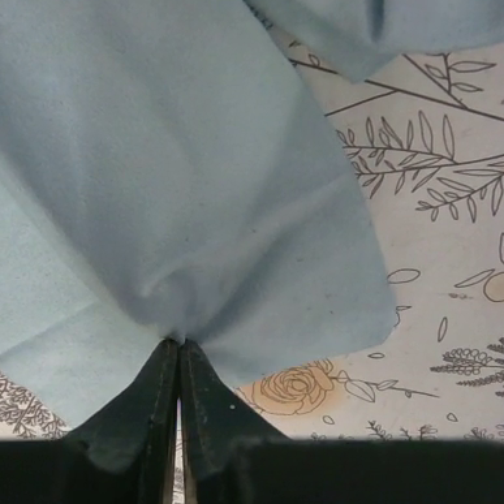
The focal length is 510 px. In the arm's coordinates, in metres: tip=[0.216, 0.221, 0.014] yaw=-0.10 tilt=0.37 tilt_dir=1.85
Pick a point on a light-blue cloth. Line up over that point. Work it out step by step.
Light-blue cloth: at (89, 158)
Going straight down, the gripper lands at: (179, 342)
Error right in the picture ~ -0.020 m
Error up in the picture ~ 0.057 m
Picture right, in the arm's axes = (cos(yaw), sin(yaw)) = (cos(-0.10), sin(-0.10)) = (0.995, -0.100)
Picture up, in the arm's axes = (-sin(yaw), cos(yaw)) = (0.100, 0.995)
Move = error right * picture right + error up * picture up = -0.020 * (0.995, -0.100) + 0.057 * (0.100, 0.995) = (-0.014, 0.059) m
Goal = tip + move = (0.216, 0.221) + (-0.014, 0.059) = (0.202, 0.280) m
Distance to move = sqrt((-0.014)**2 + 0.059**2) = 0.061 m
Lined up before the move (within 0.02 m)? 0.061 >= 0.02, so no
